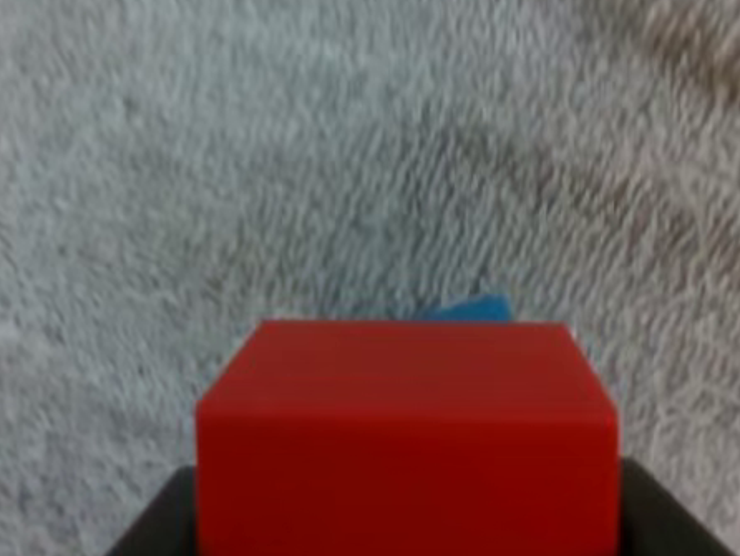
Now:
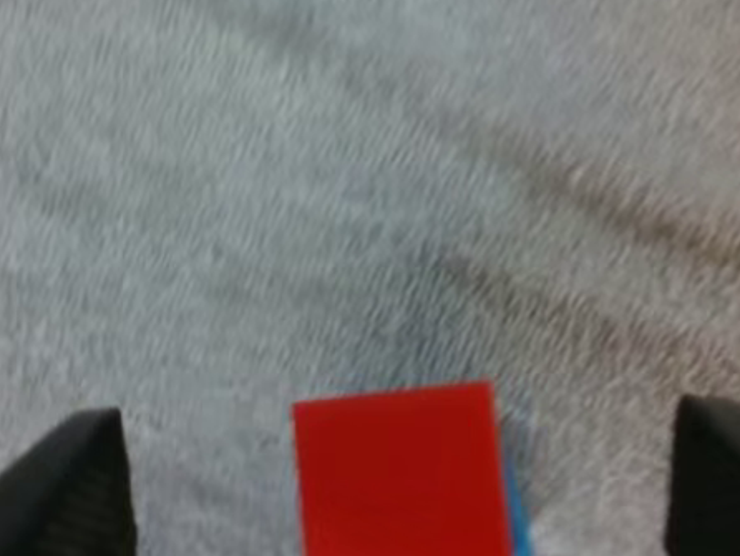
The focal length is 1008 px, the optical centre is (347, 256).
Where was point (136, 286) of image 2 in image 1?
[19, 148]
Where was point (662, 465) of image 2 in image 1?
[732, 404]
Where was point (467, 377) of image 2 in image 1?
[481, 283]
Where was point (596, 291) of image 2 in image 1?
[669, 173]
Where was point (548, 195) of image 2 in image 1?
[607, 37]
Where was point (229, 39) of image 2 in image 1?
out of view
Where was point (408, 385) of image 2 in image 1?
[401, 294]
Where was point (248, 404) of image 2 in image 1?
[181, 314]
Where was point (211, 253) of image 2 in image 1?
[123, 106]
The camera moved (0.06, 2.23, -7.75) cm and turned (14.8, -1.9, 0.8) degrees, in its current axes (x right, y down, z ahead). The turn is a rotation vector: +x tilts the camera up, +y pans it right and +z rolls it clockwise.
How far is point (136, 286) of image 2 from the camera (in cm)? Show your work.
Match in image 1: (19, 148)
Lens distortion: small
Corrected for the turn = (19, 148) rotated by (-14.8, 1.9, -0.8) degrees = (54, 414)
Disparity in y = 414 − 286 = 128 px
Pixels from centre = 414 − 256 = 158 px
Depth = (focal length × move down − pixels from centre × move ahead) ÷ disparity = (1008 × 2.23 − 158 × (-7.75)) ÷ 128 = (2247.84 − (-1224.5)) ÷ 128 = 3472.34 ÷ 128 = 27.1 cm
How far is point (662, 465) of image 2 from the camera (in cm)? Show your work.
Match in image 1: (732, 404)
Lens distortion: small
Corrected for the turn = (732, 404) rotated by (-14.8, 1.9, -0.8) degrees = (806, 685)
Disparity in y = 685 − 465 = 220 px
Pixels from centre = 685 − 256 = 429 px
Depth = (focal length × move down − pixels from centre × move ahead) ÷ disparity = (1008 × 2.23 − 429 × (-7.75)) ÷ 220 = (2247.84 − (-3324.75)) ÷ 220 = 5572.59 ÷ 220 = 25.3 cm
